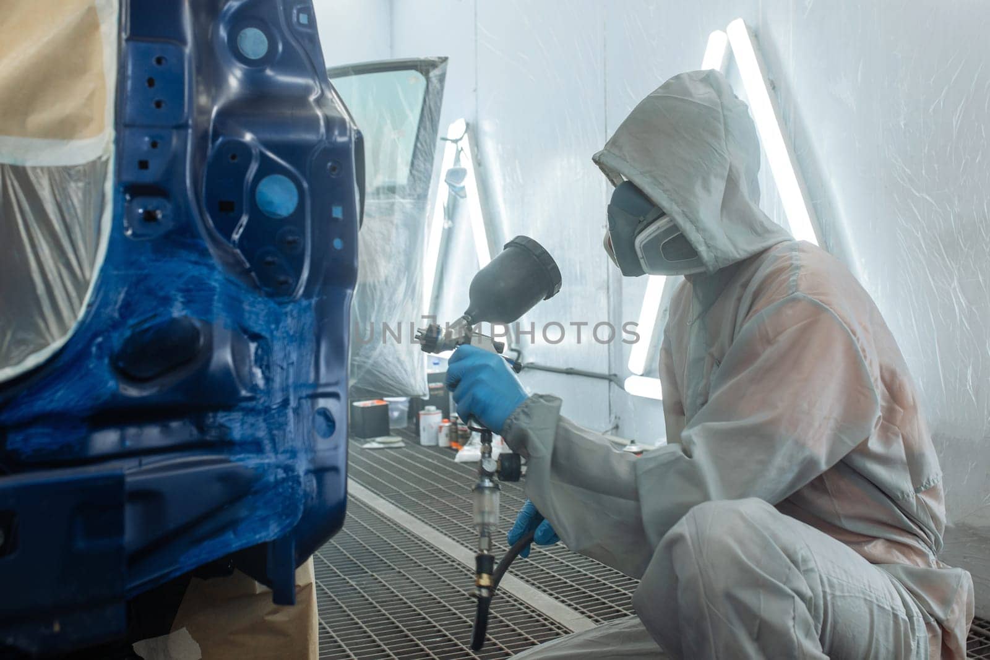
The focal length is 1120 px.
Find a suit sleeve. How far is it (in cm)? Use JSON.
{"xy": [719, 448], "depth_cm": 127.9}
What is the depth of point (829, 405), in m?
1.265
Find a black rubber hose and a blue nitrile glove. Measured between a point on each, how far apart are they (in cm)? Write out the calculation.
Black rubber hose: pixel (495, 583), depth ≈ 148.7 cm
Blue nitrile glove: pixel (483, 386), depth ≈ 136.2 cm
Difference in the image plane ≈ 26.8 cm
Depth difference = 148.7 - 136.2 = 12.5 cm
Straight-line distance = sqrt(difference in the image plane^2 + depth difference^2) = sqrt(26.8^2 + 12.5^2) = 29.6 cm
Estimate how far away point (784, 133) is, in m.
2.161
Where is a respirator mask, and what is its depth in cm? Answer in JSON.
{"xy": [646, 237], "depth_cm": 145.8}
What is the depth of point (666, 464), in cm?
129.3
